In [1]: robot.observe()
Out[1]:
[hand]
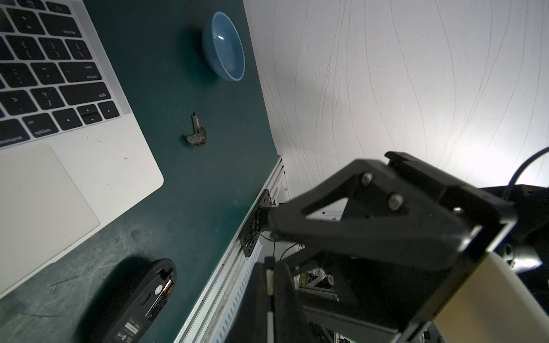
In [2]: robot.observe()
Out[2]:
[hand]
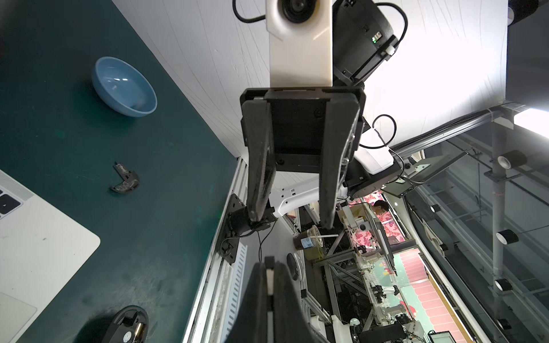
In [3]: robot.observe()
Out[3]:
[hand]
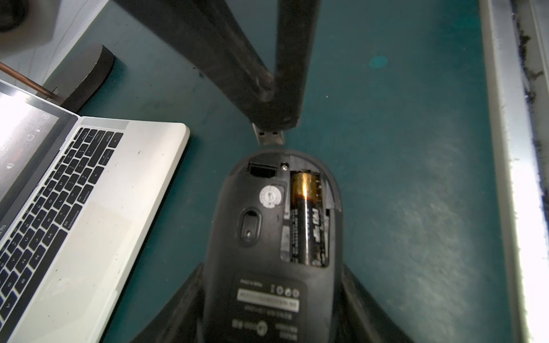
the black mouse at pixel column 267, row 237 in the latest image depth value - 7.1 cm.
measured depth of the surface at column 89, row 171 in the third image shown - 19.9 cm.
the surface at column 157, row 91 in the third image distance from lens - 22.6 cm.
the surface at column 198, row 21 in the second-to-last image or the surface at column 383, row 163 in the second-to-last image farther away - The surface at column 198, row 21 in the second-to-last image.
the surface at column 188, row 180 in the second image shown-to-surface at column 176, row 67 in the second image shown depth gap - 16.1 cm.
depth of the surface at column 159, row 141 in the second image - 45.6 cm.
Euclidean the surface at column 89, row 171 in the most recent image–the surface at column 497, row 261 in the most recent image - 30.9 cm.
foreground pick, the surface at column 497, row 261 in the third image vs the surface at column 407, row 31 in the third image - The surface at column 497, row 261 in the third image.
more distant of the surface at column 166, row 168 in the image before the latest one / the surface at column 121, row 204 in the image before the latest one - The surface at column 166, row 168 in the image before the latest one.
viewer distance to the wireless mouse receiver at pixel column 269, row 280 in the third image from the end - 8.2 cm.
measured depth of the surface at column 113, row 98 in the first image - 21.7 cm.
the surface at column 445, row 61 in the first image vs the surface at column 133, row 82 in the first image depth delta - 28.4 cm.
